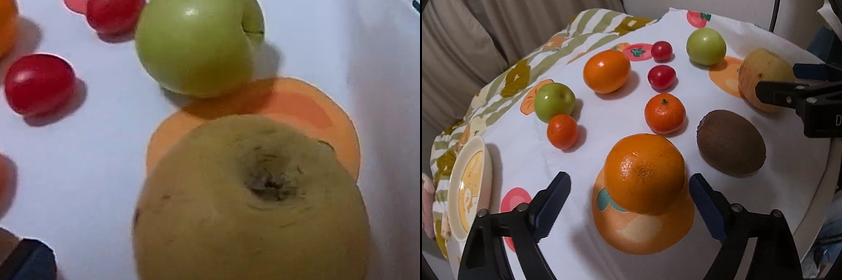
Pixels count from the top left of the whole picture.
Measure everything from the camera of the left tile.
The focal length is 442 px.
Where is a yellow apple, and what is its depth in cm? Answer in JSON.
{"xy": [254, 232], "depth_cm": 10.0}
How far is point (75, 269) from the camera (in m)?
0.156
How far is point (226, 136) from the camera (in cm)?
12.0
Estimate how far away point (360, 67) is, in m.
0.188
